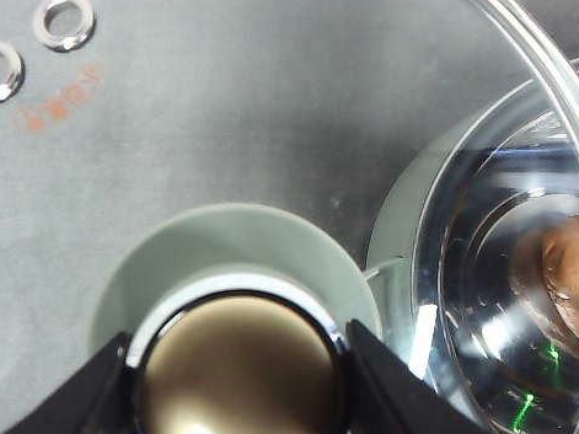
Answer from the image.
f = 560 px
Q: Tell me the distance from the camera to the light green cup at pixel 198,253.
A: 0.114 meters
